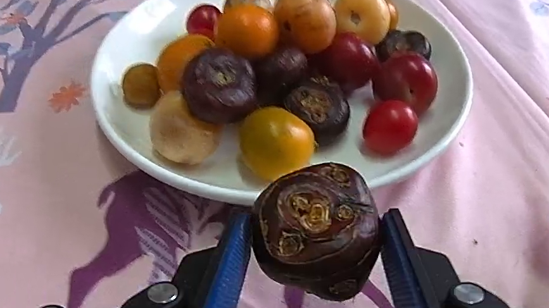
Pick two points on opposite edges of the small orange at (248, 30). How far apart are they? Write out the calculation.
Real size ≈ 3.6 cm
Edges: (220, 17), (277, 43)
Apparent size = sqrt((277 - 220)^2 + (43 - 17)^2) = 63 px
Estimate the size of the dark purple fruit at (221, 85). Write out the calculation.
Real size ≈ 3.9 cm
Edges: (181, 87), (256, 84)
Apparent size = sqrt((256 - 181)^2 + (87 - 84)^2) = 75 px
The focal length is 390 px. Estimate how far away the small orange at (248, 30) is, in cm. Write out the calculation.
Depth = focal length * real size / apparent size = 390 * 3.6 / 63 = 22.3 cm
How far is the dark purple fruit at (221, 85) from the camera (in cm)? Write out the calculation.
Depth = focal length * real size / apparent size = 390 * 3.9 / 75 = 20.3 cm
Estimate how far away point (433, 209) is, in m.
0.21
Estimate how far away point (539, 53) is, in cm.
32.3
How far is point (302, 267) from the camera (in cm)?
10.8
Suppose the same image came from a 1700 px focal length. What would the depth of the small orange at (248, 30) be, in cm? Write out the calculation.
Depth = focal length * real size / apparent size = 1700 * 3.6 / 63 = 97.1 cm
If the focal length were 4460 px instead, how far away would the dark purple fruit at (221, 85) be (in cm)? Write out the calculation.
Depth = focal length * real size / apparent size = 4460 * 3.9 / 75 = 231.9 cm
